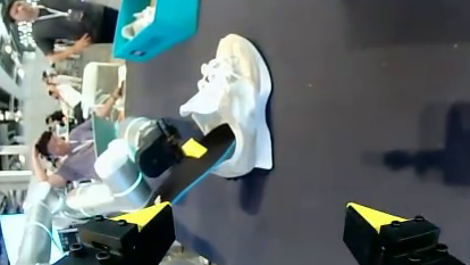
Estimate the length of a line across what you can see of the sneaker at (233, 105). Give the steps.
Real size: about 15.8 cm
Opposite edges: (180, 107), (266, 105)
Apparent size = sqrt((266 - 180)^2 + (107 - 105)^2) = 86 px
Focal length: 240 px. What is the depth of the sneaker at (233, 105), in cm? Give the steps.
Distance from the camera = focal length * real size / apparent size = 240 * 15.8 / 86 = 44.1 cm
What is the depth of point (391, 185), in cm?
31.6
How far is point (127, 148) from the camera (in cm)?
52.4
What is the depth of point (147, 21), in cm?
65.0
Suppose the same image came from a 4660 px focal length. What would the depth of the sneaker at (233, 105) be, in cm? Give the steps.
Distance from the camera = focal length * real size / apparent size = 4660 * 15.8 / 86 = 856.1 cm
